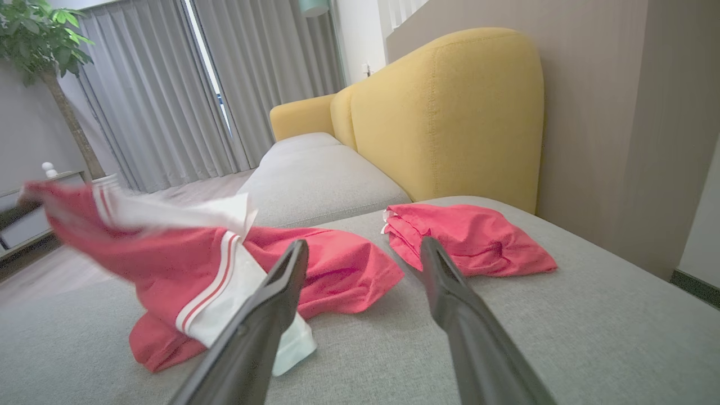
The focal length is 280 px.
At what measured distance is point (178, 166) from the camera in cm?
345.5

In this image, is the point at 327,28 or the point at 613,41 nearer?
the point at 613,41

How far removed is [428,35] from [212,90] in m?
3.036

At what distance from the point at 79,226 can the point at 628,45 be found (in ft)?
2.700

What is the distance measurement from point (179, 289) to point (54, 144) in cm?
360.7

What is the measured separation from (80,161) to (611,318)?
158.46 inches

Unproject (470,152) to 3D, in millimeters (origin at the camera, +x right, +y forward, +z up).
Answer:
(255, 639, 168)

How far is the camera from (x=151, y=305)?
0.256m

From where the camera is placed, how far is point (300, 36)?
3.212 m

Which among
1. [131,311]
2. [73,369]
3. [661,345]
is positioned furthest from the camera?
[131,311]

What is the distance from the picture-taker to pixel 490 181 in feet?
2.213

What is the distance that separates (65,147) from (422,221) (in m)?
3.805

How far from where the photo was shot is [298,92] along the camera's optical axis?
11.219 ft

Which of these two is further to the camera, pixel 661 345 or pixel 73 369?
pixel 73 369

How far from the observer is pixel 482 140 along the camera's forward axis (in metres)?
0.631

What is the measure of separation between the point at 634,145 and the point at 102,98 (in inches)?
177.40

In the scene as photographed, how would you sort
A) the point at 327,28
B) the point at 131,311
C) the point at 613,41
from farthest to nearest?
the point at 327,28 → the point at 613,41 → the point at 131,311

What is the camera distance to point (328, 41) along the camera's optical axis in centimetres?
329.0

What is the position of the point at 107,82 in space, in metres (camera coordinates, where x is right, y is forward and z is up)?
(-2.869, 3.010, 1.618)

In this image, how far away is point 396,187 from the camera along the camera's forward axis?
0.776m

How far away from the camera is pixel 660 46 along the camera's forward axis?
437mm

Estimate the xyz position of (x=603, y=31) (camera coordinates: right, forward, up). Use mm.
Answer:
(453, 488, 361)

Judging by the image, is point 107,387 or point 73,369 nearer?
point 107,387
